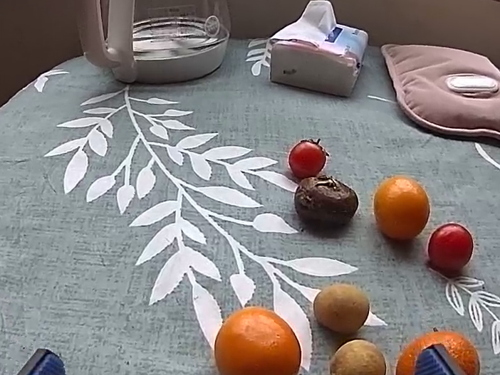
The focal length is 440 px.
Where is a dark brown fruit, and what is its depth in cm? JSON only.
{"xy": [324, 201], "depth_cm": 27.5}
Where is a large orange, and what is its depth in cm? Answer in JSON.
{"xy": [257, 346], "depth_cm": 17.6}
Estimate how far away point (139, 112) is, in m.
0.394
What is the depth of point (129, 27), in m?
0.428
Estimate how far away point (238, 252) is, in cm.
26.3
